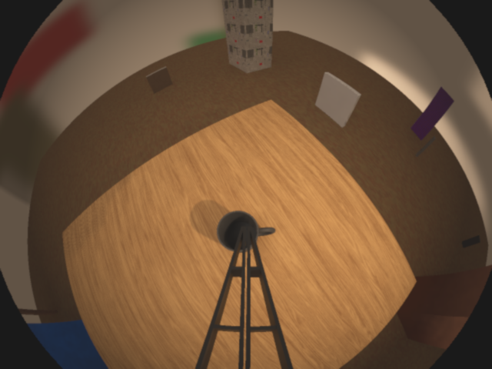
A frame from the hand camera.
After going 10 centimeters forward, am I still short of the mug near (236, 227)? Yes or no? Yes.
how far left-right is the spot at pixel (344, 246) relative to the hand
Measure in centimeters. 25.2 centimeters right, approximately.
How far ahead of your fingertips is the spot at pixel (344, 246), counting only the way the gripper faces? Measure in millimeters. 136 millimeters ahead.
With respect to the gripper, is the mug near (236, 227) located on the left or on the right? Easy: left.
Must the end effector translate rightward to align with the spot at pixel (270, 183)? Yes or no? Yes.
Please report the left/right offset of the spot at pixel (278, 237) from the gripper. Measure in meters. Around 0.076 meters right.
